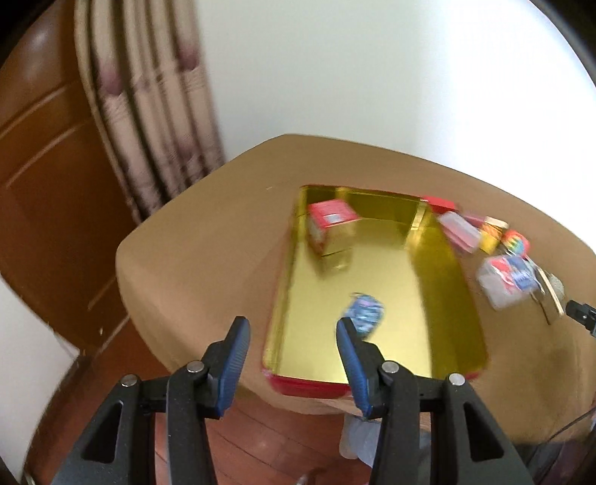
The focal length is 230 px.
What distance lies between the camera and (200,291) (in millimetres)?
244

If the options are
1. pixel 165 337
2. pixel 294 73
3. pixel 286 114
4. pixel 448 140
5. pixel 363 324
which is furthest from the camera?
pixel 286 114

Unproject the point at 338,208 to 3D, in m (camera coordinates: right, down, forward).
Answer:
(0.047, -0.039, 0.262)

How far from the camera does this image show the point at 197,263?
0.276 metres

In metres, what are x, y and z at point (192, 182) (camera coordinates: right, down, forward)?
(-0.409, -0.240, 0.824)

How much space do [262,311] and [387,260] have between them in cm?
15.5

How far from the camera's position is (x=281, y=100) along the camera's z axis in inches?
24.55

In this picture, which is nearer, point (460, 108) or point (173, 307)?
point (173, 307)

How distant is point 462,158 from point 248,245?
0.574 metres

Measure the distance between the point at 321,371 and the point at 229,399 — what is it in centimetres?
12.6

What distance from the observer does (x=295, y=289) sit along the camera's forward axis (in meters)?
0.238

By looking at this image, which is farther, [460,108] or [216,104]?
[216,104]

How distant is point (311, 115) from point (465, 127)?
0.433m

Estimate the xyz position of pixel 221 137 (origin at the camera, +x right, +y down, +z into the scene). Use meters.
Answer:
(-0.302, -0.425, 0.829)

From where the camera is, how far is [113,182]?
0.596m

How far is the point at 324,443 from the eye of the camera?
49.3 centimetres

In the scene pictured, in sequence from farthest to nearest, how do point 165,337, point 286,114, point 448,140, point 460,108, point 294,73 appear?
point 286,114, point 294,73, point 448,140, point 460,108, point 165,337

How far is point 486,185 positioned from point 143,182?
1.011 m

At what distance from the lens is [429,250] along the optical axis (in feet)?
0.823

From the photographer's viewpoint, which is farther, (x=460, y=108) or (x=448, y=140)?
(x=448, y=140)

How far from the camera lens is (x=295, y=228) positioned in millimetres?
274

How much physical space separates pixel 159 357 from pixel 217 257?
1.384ft

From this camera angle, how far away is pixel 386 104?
494mm
